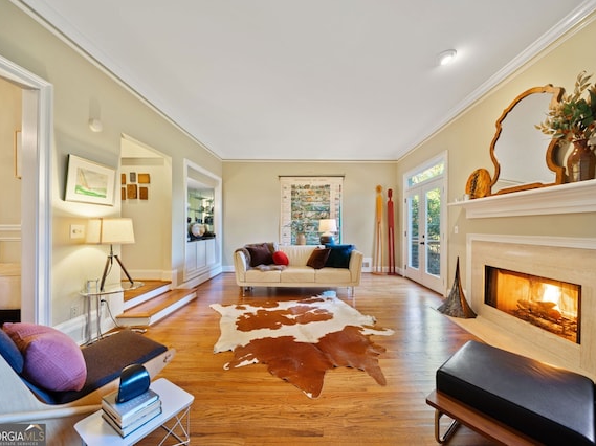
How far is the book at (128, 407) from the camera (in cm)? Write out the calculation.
Edges: (111, 417), (155, 392)
Actual size: about 21.7 cm
Size in the image = sqrt((155 - 111)^2 + (417 - 392)^2) = 51 px
Focal length: about 240 px
Depth = focal length * actual size / size in the image = 240 * 21.7 / 51 = 102.1 cm
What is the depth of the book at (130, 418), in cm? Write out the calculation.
Edges: (103, 414), (160, 411)
Actual size: about 24.3 cm
Size in the image = sqrt((160 - 103)^2 + (414 - 411)^2) = 57 px
Depth = focal length * actual size / size in the image = 240 * 24.3 / 57 = 102.3 cm
